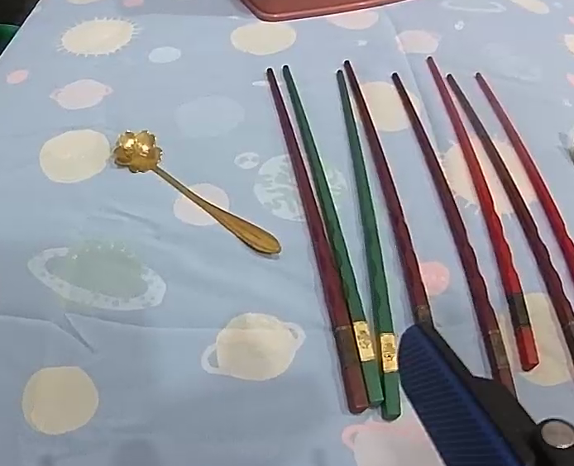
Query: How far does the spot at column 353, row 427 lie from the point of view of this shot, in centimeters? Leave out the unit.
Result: 20.3
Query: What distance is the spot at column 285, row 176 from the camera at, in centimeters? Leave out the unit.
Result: 28.8
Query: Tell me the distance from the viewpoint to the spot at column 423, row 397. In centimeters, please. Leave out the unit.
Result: 11.0
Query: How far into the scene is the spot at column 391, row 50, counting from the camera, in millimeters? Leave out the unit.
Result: 369
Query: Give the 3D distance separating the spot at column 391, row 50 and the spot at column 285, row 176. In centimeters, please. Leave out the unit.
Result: 15.7
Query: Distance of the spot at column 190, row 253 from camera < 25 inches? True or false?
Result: True
